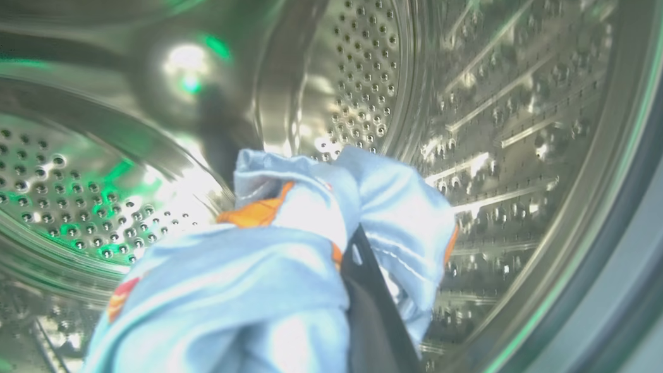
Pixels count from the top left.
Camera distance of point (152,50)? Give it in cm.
Estimated at 26 cm.

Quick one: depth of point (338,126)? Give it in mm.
About 342 mm from the camera.

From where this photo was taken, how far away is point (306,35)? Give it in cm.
29 cm, roughly.

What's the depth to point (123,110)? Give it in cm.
Roughly 27 cm from the viewpoint.

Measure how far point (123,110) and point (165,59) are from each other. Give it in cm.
approx 6 cm

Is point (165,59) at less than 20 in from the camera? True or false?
True.

